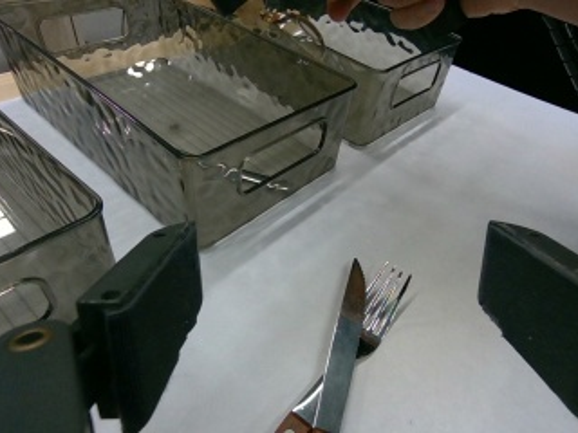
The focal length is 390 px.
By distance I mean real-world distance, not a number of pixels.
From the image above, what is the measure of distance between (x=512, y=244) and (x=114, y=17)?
42.9 cm

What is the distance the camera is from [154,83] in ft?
1.331

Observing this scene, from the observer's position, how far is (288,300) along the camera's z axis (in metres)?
0.238

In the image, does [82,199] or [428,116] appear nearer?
[82,199]

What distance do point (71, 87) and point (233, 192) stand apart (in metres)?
0.133

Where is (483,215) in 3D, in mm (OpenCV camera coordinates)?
(159, -1, 312)

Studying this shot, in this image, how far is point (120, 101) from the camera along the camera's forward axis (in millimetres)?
374

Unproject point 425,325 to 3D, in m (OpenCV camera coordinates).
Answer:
(0.083, 0.066, 0.233)

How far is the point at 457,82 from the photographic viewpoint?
0.495 m

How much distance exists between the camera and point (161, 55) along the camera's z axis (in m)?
0.446

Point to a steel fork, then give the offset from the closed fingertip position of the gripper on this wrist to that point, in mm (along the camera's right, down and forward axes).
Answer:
(383, 298), offset (44, 44, 132)

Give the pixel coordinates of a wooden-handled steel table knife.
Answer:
[344,349]

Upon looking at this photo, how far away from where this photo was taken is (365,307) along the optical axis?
0.238m

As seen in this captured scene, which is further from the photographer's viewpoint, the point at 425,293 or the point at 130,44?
the point at 130,44

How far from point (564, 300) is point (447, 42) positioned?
1.283 ft

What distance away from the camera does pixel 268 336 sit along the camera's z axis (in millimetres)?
220

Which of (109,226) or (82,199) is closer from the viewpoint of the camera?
(82,199)

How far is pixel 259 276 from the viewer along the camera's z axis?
24.9 centimetres

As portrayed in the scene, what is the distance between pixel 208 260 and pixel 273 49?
0.622 feet
